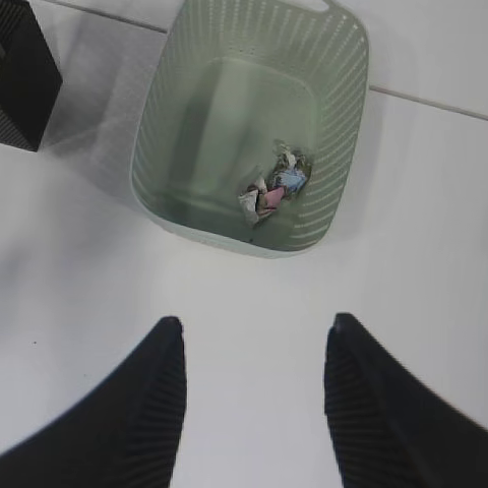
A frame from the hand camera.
Q: lateral offset of the green basket seen at (254, 73) from the end effector's fingertips. I need it in mm.
8mm right
Depth of the green basket seen at (254, 73) from the viewer?
Options: 471mm | 845mm | 1514mm | 263mm
471mm
How far above or below the gripper's pointing line is the green basket seen at (254, 73) in the wrist camera image? I need it in mm.
7mm up
